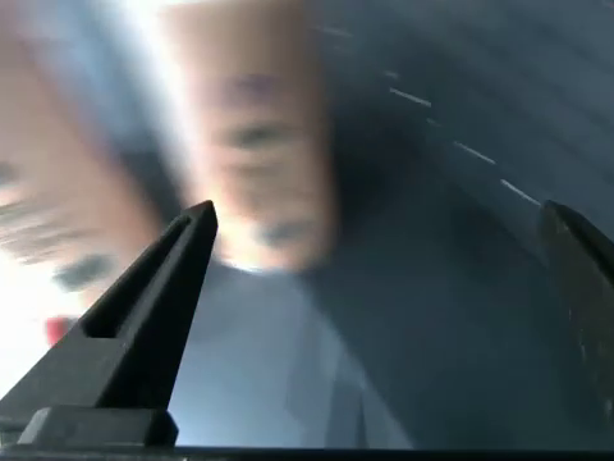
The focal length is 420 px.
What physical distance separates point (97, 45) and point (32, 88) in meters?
0.368

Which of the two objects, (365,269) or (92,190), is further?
(365,269)

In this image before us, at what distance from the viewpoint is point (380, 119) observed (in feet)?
1.201

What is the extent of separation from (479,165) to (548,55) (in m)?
0.090

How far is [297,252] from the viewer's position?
28.5 cm

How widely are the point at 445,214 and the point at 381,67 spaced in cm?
13.0

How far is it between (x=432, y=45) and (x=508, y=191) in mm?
116

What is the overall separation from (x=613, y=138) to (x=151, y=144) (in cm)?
34.6

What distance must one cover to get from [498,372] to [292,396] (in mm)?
126

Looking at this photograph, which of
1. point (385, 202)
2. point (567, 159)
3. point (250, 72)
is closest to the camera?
point (250, 72)

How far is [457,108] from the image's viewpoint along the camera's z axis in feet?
0.963

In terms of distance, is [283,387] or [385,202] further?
[385,202]

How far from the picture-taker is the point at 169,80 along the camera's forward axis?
0.178m

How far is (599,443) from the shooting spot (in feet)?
0.733

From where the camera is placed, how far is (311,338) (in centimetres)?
26.2

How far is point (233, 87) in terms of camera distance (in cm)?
18.4

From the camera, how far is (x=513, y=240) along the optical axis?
29.8 cm

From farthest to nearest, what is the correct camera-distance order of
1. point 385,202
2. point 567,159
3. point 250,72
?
1. point 385,202
2. point 567,159
3. point 250,72

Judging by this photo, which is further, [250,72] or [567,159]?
[567,159]

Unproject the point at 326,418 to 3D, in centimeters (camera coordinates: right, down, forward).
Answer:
(1.1, 10.4, 23.4)

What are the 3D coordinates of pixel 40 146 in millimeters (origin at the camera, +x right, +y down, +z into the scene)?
(-110, -35, 184)

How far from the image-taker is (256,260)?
28.4 centimetres

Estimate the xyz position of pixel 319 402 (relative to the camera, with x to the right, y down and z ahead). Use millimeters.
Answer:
(7, 97, 239)
